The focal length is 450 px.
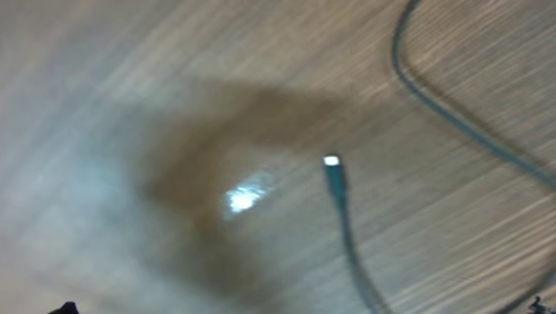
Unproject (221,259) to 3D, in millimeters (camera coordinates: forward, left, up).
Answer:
(384, 48, -87)

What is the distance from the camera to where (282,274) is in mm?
368

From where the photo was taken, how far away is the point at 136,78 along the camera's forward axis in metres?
0.382

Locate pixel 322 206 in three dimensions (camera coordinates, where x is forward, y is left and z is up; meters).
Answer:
(0.348, -0.035, -0.038)

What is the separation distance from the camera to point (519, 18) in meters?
0.286

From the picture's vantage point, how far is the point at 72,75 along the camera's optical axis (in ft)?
1.319

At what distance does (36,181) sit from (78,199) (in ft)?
0.159

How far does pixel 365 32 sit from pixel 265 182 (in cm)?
13.7

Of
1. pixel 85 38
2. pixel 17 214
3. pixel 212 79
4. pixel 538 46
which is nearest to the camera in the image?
pixel 538 46

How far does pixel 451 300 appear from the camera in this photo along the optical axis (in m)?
0.328

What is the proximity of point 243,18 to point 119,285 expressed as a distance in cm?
26.6

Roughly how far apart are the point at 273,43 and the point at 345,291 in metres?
0.200

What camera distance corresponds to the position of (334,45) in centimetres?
32.6

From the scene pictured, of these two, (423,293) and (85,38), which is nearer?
(423,293)

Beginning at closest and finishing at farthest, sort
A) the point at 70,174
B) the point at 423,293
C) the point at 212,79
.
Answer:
the point at 423,293 → the point at 212,79 → the point at 70,174

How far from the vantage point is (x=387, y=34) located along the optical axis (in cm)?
31.4

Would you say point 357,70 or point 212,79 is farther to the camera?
point 212,79

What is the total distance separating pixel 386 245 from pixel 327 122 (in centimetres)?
10.3

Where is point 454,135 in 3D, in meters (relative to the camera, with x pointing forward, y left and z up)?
(0.310, -0.124, 0.015)

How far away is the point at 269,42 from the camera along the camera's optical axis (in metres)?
0.341

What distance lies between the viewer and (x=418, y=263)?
33.1 cm

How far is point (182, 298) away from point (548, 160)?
0.314m

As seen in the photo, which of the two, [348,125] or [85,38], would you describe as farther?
[85,38]
